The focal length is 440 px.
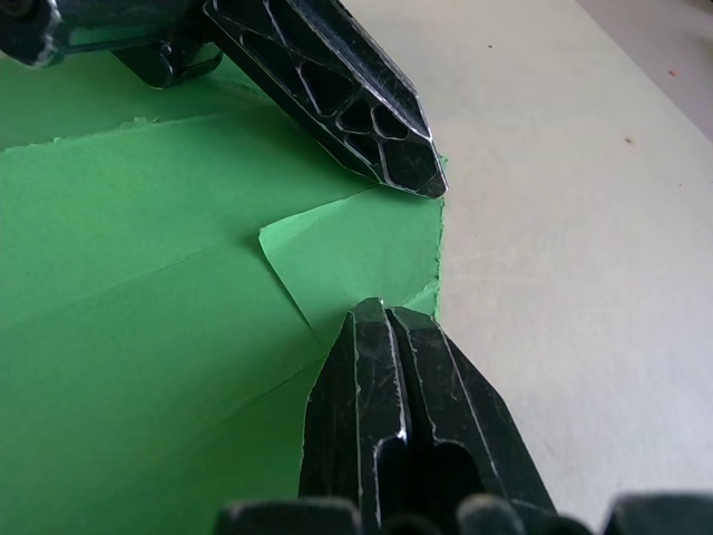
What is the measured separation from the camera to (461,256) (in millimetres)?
123

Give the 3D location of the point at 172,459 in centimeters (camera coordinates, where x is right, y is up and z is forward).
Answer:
(-3.5, -3.7, 8.2)

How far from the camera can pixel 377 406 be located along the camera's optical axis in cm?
6.1

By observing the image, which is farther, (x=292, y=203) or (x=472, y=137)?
(x=472, y=137)

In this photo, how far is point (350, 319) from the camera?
8.4 cm

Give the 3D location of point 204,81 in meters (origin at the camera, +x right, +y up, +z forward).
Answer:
(-0.045, 0.054, 0.128)

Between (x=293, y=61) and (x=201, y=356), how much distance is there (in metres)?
0.072

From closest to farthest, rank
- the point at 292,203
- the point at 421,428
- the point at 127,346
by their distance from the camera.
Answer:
the point at 421,428
the point at 127,346
the point at 292,203

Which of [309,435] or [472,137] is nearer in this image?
[309,435]

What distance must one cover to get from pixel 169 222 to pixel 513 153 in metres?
0.115

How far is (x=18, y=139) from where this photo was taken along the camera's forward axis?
10.3 cm

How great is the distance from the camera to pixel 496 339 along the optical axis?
111 millimetres

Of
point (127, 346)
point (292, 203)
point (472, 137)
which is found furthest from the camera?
point (472, 137)

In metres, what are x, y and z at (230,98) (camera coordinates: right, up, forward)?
(-0.038, 0.049, 0.128)

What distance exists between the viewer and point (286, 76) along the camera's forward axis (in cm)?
10.8

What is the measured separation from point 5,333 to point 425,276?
93 mm

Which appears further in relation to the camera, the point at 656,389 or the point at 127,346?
the point at 656,389

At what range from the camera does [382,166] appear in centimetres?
11.7

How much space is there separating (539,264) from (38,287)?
12.7 centimetres

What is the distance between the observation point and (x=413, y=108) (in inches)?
4.45

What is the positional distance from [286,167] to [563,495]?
10.4 cm

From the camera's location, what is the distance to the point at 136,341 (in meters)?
0.089

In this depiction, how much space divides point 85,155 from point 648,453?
0.513 ft
